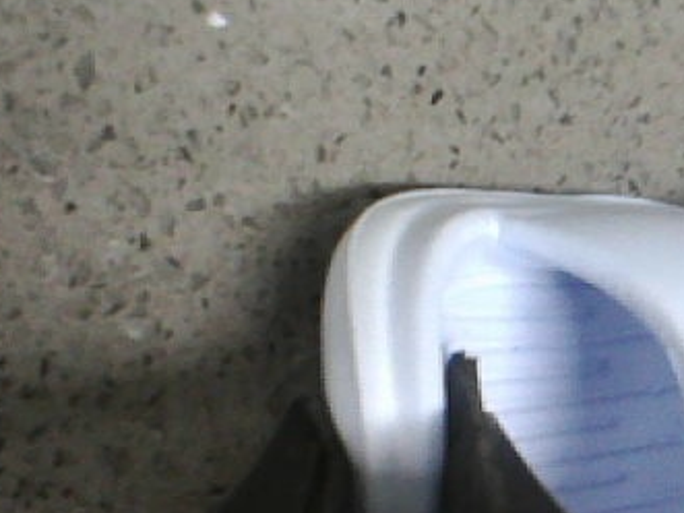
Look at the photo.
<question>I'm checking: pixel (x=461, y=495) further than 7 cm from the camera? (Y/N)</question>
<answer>Y.</answer>
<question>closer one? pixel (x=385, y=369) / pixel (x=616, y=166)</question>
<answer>Pixel (x=385, y=369).</answer>
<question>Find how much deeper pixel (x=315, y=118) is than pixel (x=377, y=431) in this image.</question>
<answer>2.6 cm.</answer>
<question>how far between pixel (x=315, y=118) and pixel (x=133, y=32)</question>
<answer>2.7 cm.</answer>
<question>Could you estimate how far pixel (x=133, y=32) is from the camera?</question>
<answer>13.1 cm.</answer>
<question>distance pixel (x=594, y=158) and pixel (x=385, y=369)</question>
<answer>6.7 cm.</answer>
